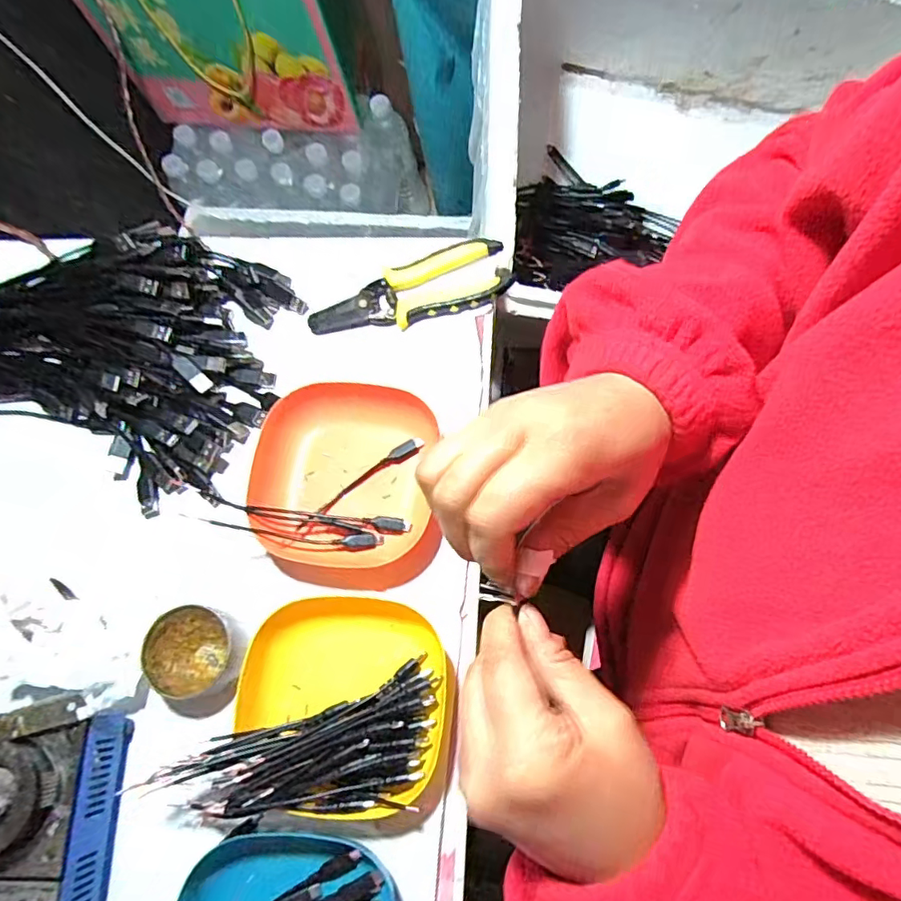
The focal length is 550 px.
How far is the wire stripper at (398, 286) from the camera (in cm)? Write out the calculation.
Endpoints: (313, 333), (510, 268)
Actual size ≈ 17.3 cm
Size in pixels = √((510 - 313)² + (333 - 268)²) = 207 px
Depth = focal length × actual size / size in pixels = 550 × 17.3 / 207 = 46.0 cm
